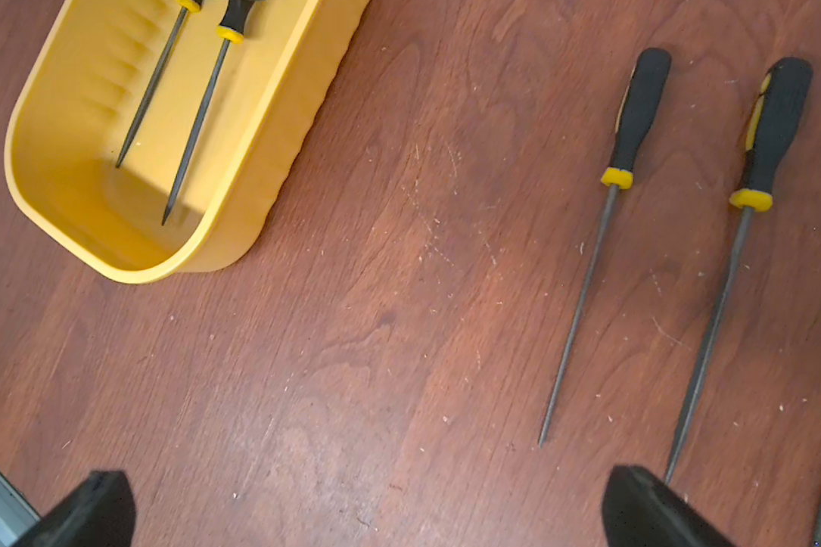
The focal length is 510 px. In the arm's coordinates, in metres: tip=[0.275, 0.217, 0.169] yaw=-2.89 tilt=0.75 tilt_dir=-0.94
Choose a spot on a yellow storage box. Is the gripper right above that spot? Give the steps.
Yellow storage box: at (94, 205)
Going straight down, the gripper lands at: (484, 403)
Offset right in the image: about -0.245 m
Offset up in the image: about 0.104 m
Image right, in the arm's axes = (cos(yaw), sin(yaw)) = (cos(-2.89), sin(-2.89)) = (-0.969, -0.249)
Image up, in the arm's axes = (-sin(yaw), cos(yaw)) = (0.249, -0.969)
Move = offset right * image right + offset up * image up = -0.245 * (-0.969, -0.249) + 0.104 * (0.249, -0.969) = (0.263, -0.040) m
New position = tip + move = (0.275, 0.217) + (0.263, -0.040) = (0.538, 0.177) m
Length of the move = sqrt(0.263^2 + (-0.040)^2) = 0.266 m
Lined up (within 0.02 m)? 0.266 >= 0.02, so no
